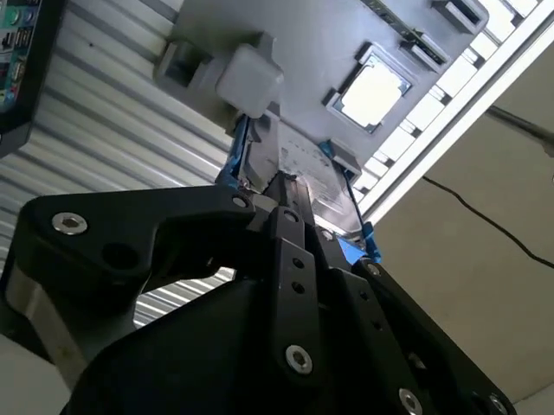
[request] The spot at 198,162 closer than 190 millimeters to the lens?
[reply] Nope
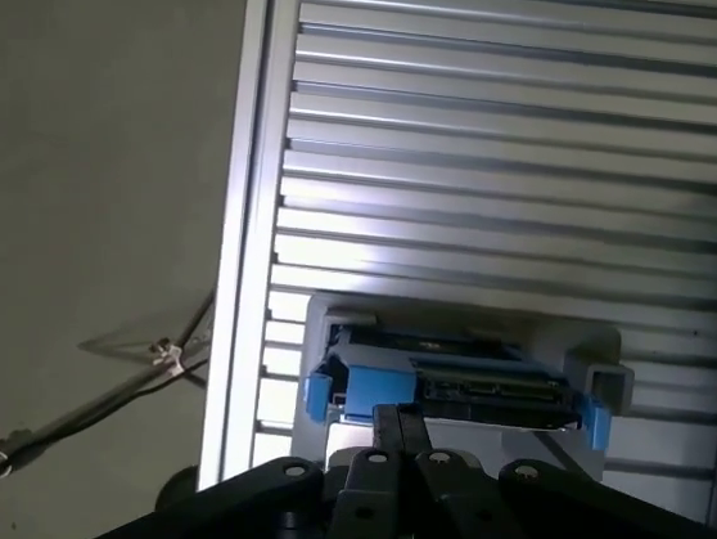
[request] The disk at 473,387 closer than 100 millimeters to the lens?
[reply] Nope
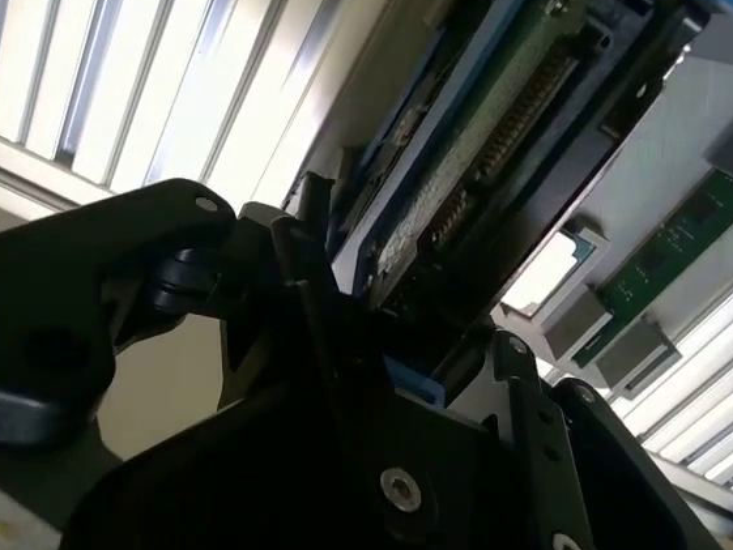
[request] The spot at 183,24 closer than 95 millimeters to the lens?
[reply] Nope
